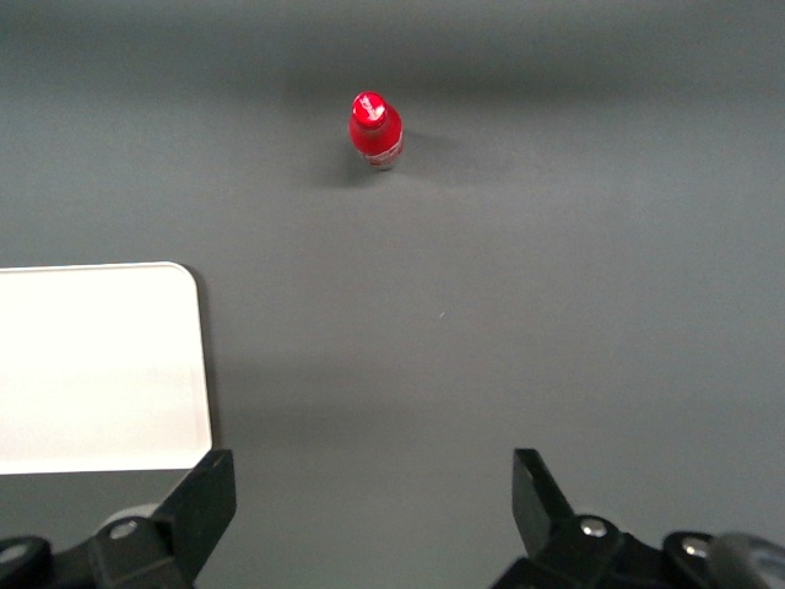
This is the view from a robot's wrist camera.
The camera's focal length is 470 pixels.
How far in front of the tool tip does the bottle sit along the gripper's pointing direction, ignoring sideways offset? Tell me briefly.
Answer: Estimated 25.9 cm.
